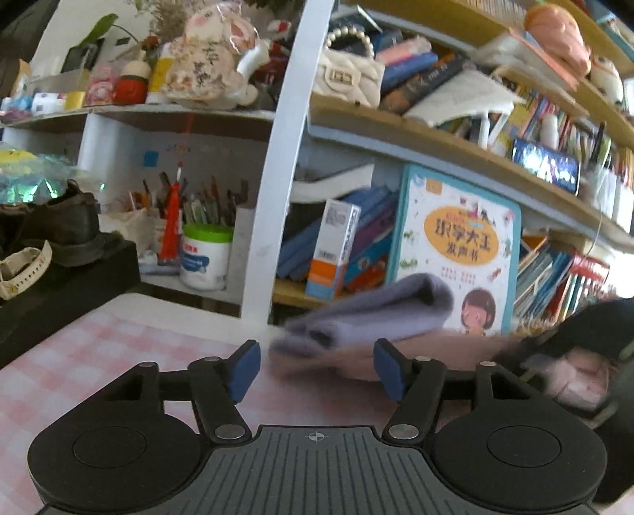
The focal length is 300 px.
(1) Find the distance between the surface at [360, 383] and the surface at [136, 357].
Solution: 0.240 m
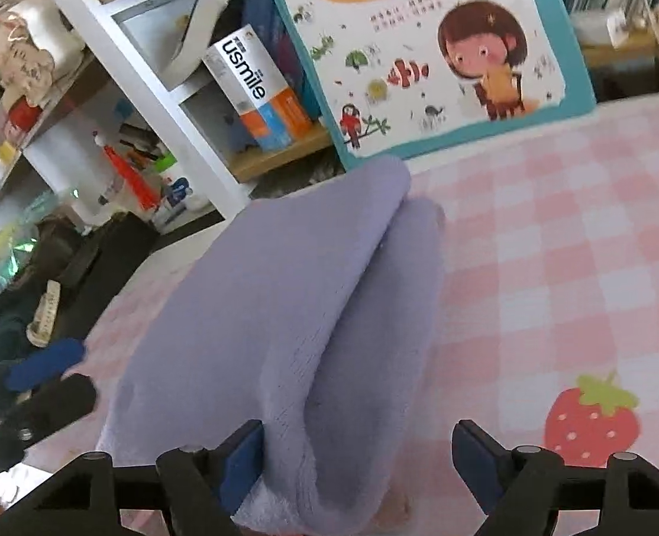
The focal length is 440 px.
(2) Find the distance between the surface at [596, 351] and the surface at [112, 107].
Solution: 1.006 m
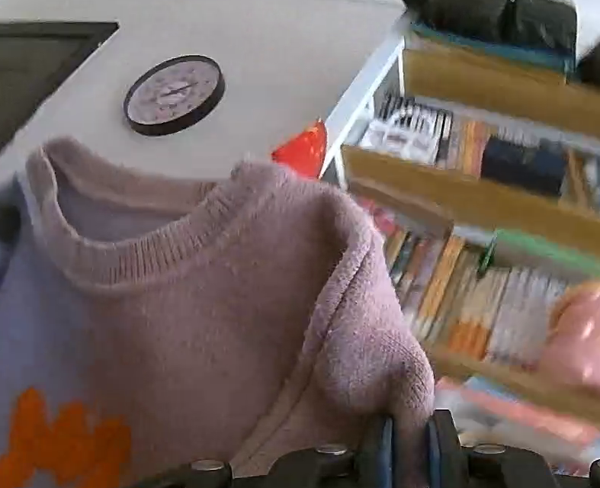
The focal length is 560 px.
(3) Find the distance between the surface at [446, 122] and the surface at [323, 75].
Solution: 0.574 m
